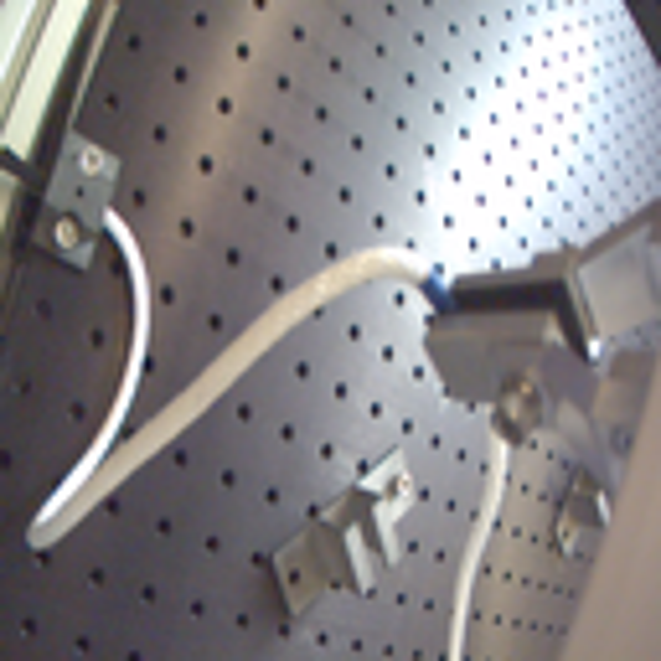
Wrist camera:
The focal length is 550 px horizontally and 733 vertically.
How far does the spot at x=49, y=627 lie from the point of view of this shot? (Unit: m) 0.196 m.
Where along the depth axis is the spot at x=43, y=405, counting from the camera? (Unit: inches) 7.8 in.
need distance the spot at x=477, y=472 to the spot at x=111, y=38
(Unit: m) 0.284 m.
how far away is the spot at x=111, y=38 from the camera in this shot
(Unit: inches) 8.5 in.
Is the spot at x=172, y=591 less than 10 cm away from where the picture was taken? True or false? False.
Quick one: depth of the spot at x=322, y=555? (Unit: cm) 26.9 cm.
